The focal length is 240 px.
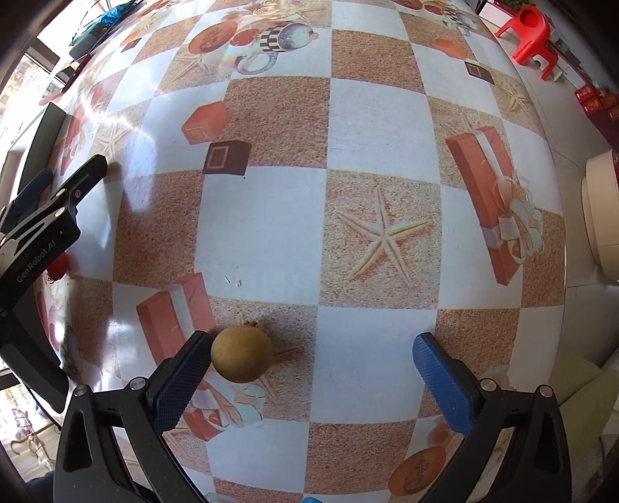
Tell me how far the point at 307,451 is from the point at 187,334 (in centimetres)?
11.0

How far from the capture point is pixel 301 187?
12.8cm

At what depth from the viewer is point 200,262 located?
127 millimetres

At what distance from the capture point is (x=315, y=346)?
0.415ft

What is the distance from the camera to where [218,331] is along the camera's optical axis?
0.416 feet

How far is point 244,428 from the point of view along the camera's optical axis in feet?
0.410

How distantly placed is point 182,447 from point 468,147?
30.9cm

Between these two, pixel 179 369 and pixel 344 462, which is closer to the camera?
pixel 179 369

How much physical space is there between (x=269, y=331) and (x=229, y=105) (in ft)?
0.490

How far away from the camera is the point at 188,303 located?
0.417 ft

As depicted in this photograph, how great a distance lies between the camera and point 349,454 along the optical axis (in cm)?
12.3

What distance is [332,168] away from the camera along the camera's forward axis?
0.420ft

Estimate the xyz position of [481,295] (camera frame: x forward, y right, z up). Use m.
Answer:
(0.125, 0.109, -0.020)

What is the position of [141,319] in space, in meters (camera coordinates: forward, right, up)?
(0.127, -0.115, -0.037)

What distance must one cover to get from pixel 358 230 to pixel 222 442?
0.553ft

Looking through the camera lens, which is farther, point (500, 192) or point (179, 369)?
point (500, 192)

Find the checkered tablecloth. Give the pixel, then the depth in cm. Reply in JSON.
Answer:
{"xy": [263, 224], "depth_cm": 12.8}
